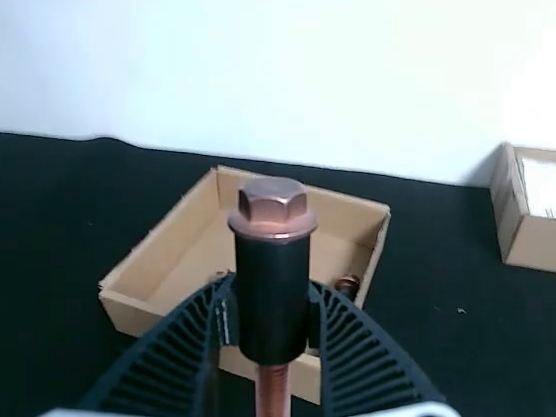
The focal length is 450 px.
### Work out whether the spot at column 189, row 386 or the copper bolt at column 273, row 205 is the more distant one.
copper bolt at column 273, row 205

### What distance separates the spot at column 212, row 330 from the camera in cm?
10.8

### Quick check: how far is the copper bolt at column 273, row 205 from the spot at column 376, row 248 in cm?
23.8

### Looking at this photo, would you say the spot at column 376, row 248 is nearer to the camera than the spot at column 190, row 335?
nope

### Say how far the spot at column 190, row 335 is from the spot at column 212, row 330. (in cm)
0.6

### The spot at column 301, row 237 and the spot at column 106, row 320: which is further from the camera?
spot at column 106, row 320

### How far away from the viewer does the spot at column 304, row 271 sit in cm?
11.8

